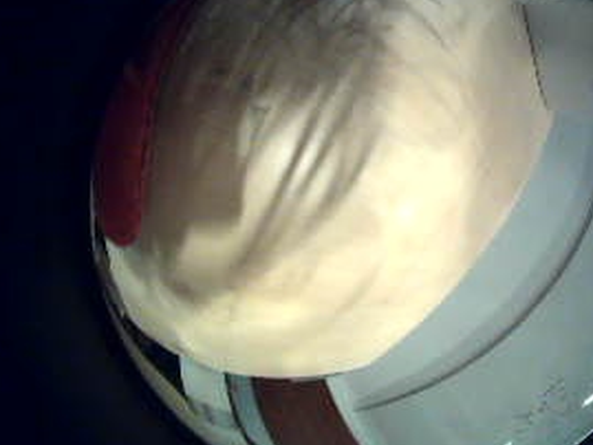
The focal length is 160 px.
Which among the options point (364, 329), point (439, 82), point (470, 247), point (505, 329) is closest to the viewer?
point (439, 82)

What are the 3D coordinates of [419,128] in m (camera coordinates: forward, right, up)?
(0.053, 0.051, 0.044)

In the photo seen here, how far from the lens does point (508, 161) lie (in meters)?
0.050

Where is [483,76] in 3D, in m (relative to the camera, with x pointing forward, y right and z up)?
(0.026, 0.089, 0.086)

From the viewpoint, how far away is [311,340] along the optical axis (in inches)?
6.07

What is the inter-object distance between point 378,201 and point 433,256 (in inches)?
3.35

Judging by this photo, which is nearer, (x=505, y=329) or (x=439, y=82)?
(x=439, y=82)

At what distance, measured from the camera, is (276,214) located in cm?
7.8

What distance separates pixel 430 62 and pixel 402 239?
101 millimetres

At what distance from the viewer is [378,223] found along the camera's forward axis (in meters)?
0.081

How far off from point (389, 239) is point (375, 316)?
0.103m

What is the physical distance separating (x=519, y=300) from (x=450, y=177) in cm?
62.6

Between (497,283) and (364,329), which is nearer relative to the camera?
(364,329)

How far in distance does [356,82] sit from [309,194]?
0.160 ft

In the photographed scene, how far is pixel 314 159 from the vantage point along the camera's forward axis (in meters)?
0.064

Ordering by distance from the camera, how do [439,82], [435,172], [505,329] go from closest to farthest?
1. [439,82]
2. [435,172]
3. [505,329]

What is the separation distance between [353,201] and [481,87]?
104 mm

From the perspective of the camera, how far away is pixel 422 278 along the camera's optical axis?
11.8 centimetres

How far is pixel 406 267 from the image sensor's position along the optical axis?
0.105m

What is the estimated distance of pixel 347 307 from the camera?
12.5 cm

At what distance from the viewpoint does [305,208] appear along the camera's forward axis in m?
0.076

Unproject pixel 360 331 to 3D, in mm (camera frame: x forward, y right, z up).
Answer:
(159, 55, -122)
